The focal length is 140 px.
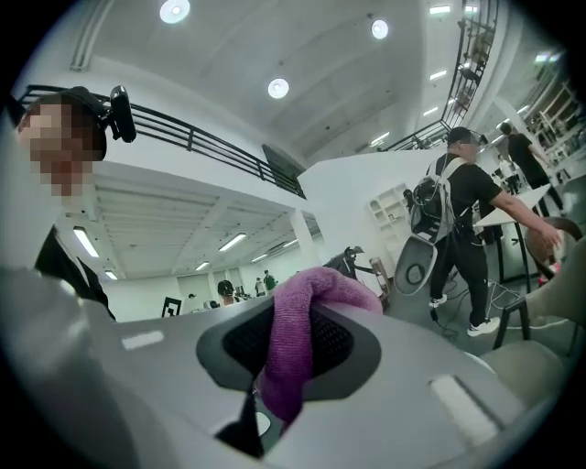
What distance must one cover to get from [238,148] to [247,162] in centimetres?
39.2

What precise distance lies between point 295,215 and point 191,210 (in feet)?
6.614

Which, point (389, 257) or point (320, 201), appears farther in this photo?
point (320, 201)

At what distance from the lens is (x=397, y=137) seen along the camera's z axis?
564.7 cm

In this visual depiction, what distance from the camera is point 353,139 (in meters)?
5.879

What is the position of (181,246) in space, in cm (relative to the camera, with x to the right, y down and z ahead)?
(-290.2, 44.3, 306.3)

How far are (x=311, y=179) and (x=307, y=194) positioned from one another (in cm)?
44.2

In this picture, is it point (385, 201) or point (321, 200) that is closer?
point (385, 201)

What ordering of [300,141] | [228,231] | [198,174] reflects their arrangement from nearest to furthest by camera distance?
[198,174] → [228,231] → [300,141]

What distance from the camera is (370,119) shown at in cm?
479.3

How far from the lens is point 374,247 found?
2789 mm

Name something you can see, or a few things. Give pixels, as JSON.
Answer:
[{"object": "cloth", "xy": [298, 344]}]

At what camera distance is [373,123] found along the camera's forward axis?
5005 mm

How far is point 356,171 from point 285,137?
3.299 m

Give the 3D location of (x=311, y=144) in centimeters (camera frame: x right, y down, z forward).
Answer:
(84.3, -377.3, 552.0)

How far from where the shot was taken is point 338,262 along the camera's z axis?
204.8 cm

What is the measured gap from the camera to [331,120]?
4.605 m

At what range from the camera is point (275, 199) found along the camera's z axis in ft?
8.179
